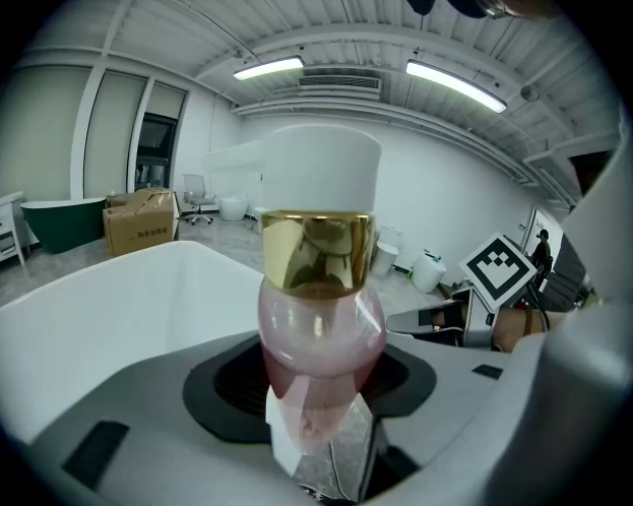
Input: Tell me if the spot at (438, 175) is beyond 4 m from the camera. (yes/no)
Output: no
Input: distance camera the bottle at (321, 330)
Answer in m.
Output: Approximately 0.080 m.
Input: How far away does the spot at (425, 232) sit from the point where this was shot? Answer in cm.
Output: It's roughly 231.0 cm from the lens.
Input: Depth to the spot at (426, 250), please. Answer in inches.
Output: Around 93.1 in.
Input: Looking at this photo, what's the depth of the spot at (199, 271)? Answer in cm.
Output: Looks like 52.2 cm.
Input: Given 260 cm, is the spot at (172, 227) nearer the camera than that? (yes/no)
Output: yes
